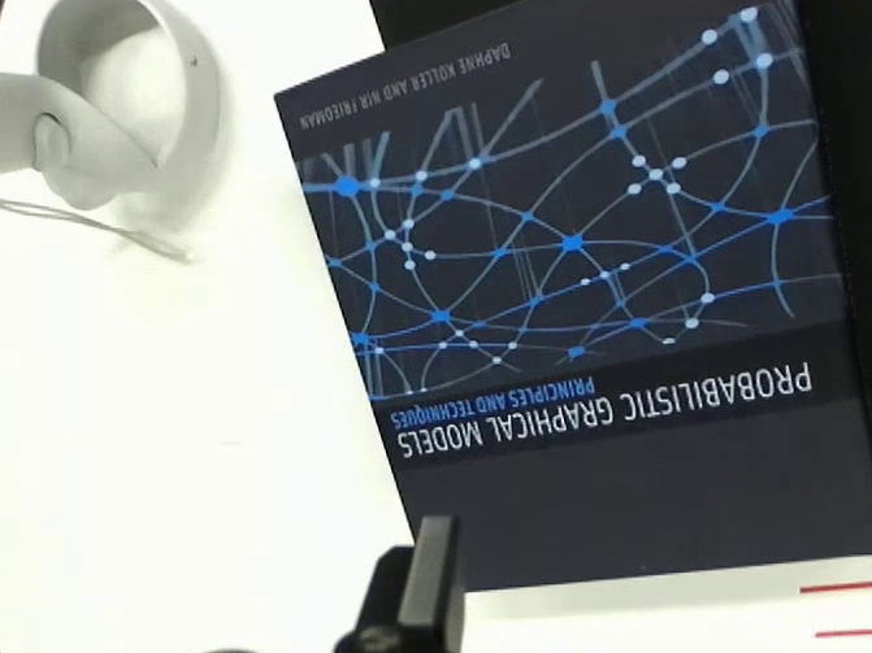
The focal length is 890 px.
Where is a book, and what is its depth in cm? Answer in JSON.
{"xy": [560, 160], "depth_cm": 34.6}
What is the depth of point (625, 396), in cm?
36.8
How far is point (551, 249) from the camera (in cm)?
35.9
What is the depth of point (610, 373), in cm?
36.7
